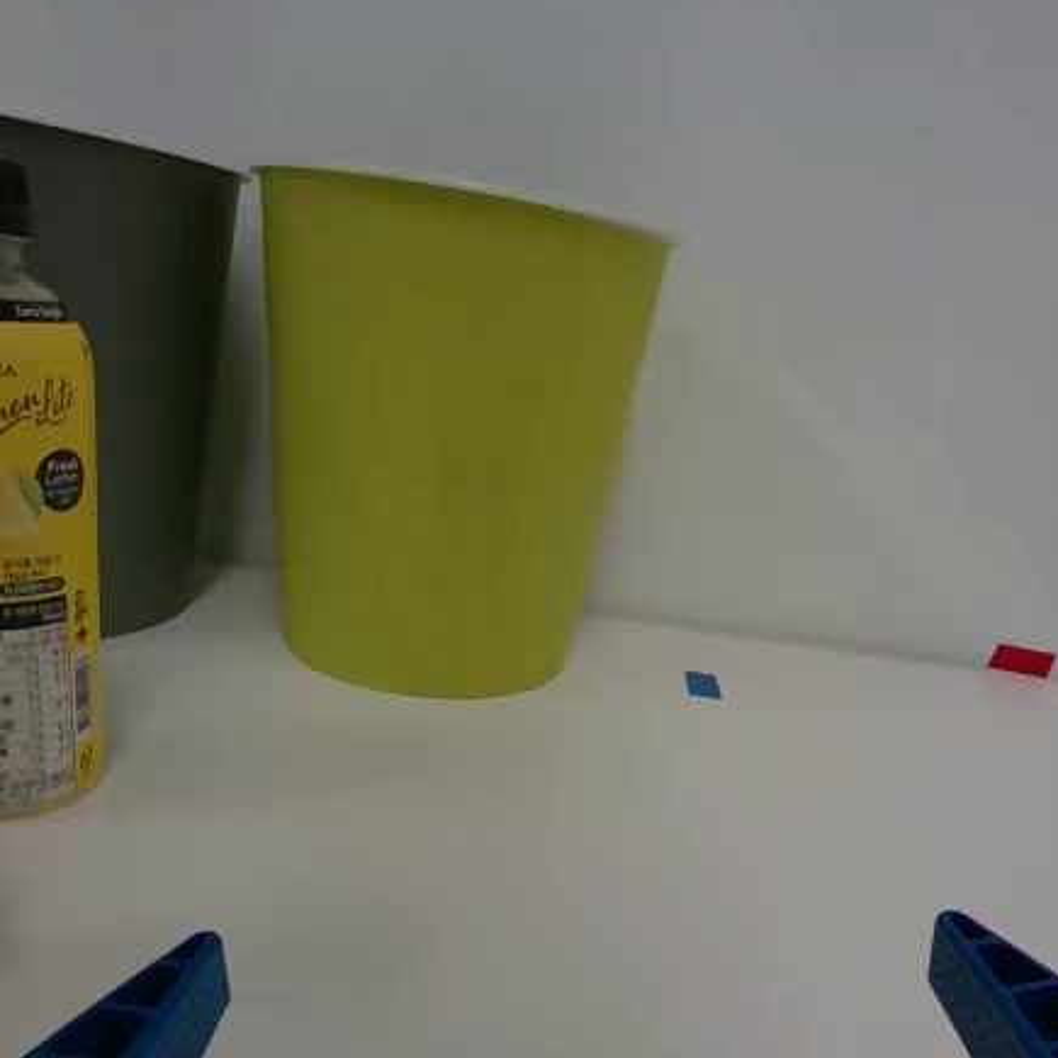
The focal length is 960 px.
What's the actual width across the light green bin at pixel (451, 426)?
170 mm.
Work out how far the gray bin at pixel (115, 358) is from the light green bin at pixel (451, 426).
158 mm.
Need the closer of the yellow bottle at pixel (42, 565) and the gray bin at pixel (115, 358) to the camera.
The yellow bottle.
